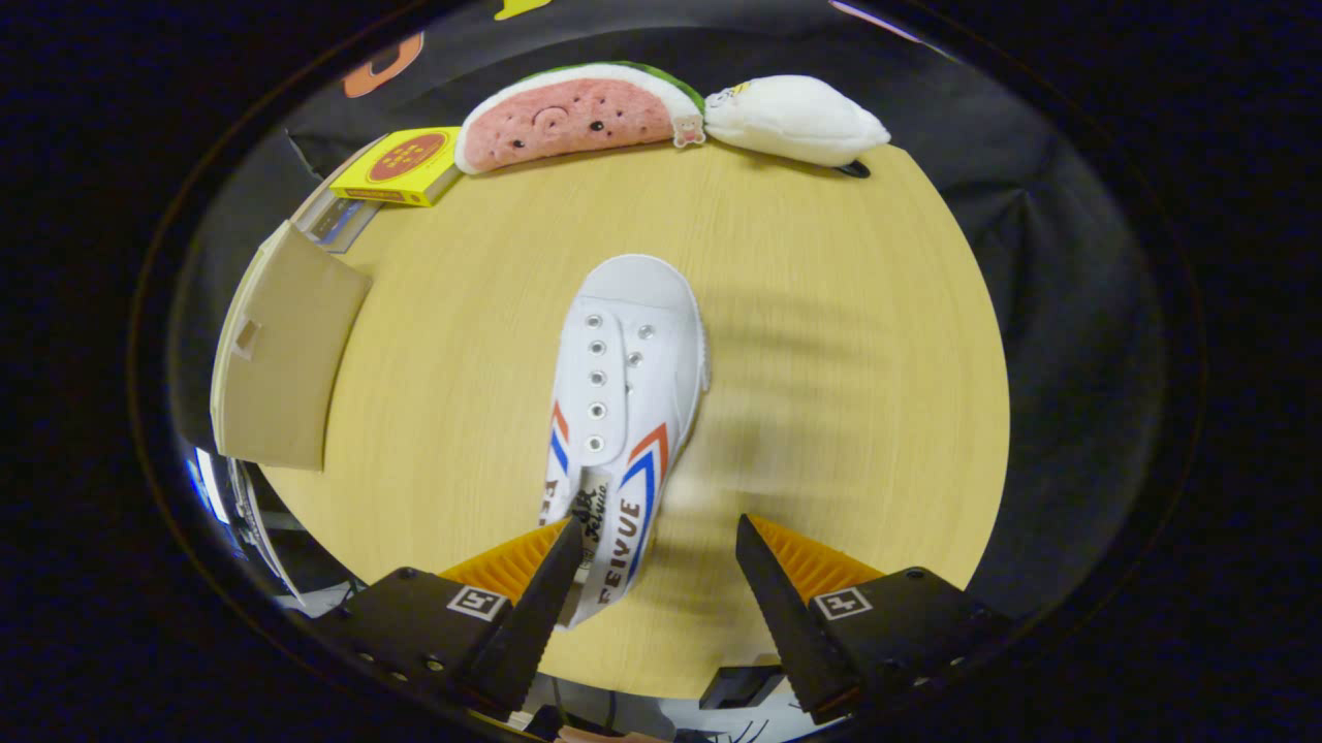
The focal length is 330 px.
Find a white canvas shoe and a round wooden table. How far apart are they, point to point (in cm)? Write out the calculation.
White canvas shoe: at (624, 413), depth ~ 16.1 cm
Round wooden table: at (827, 362), depth ~ 20.8 cm
Offset in the image plane ~ 13.3 cm
Depth offset = 20.8 - 16.1 = 4.7 cm
Total distance = sqrt(offset in the image plane**2 + depth offset**2) = sqrt(13.3**2 + 4.7**2) = 14.1 cm
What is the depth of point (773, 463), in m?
0.189
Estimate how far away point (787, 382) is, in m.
0.205
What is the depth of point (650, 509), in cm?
15.3
